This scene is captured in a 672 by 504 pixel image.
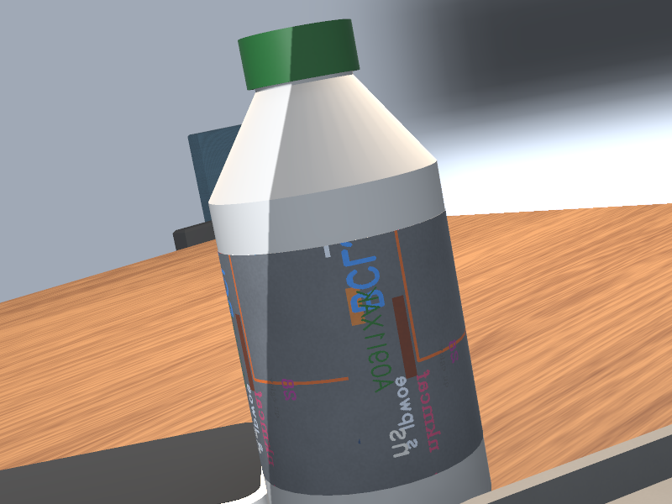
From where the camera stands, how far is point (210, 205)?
270mm

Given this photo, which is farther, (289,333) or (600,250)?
(600,250)

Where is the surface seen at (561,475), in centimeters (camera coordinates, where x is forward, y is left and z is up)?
(25.1, -5.4, -5.3)

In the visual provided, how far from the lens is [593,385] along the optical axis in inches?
14.01

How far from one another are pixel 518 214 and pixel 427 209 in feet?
1.696

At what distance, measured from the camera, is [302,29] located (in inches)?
10.15

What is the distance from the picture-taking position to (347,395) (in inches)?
10.07

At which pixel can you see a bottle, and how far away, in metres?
[343,286], 0.252 metres

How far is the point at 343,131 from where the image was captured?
0.840 feet

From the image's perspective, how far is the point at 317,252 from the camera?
250 millimetres

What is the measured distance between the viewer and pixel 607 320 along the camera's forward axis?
0.434 meters

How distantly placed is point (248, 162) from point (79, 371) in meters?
0.293

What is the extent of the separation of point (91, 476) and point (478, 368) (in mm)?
151

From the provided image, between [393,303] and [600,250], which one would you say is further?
[600,250]

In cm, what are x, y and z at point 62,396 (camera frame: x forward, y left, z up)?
(47.8, 12.5, -6.6)

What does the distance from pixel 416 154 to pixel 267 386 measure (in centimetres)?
7.0

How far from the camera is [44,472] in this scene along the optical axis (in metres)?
0.345
